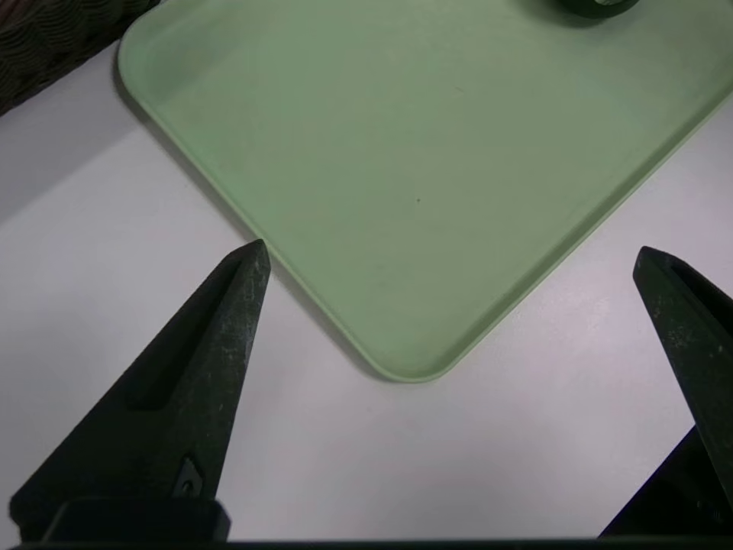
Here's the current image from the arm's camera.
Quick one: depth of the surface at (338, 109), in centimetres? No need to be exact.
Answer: The surface at (338, 109) sits 31 cm from the camera.
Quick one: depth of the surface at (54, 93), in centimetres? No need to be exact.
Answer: The surface at (54, 93) sits 30 cm from the camera.
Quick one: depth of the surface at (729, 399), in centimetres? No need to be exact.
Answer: The surface at (729, 399) sits 8 cm from the camera.
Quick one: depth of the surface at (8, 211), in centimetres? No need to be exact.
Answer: The surface at (8, 211) sits 29 cm from the camera.
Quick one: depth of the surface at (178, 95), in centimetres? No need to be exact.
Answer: The surface at (178, 95) sits 30 cm from the camera.
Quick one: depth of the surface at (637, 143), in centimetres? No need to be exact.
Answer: The surface at (637, 143) sits 32 cm from the camera.
